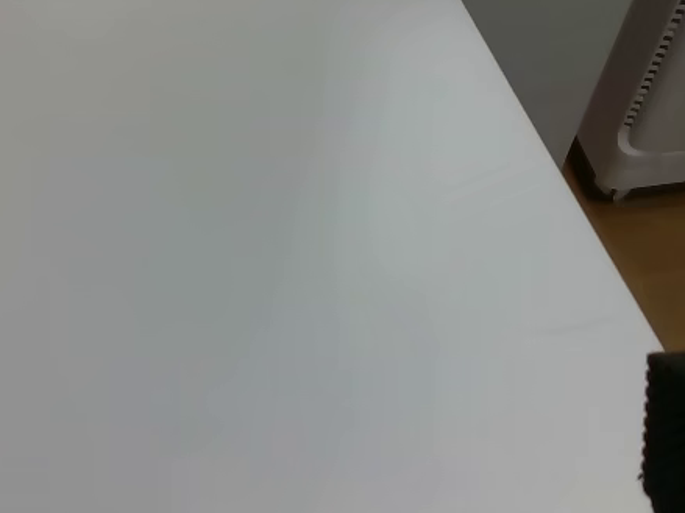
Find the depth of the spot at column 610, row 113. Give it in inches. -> Roughly 53.1 inches.
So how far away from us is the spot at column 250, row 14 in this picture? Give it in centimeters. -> The spot at column 250, row 14 sits about 51.3 centimeters away.
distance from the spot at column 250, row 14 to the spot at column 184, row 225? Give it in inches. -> It's about 5.9 inches.
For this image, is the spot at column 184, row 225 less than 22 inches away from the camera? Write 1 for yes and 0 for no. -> 1
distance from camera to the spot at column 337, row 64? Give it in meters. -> About 0.493 meters from the camera.
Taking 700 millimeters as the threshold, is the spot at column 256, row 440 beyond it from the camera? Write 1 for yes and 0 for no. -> 0
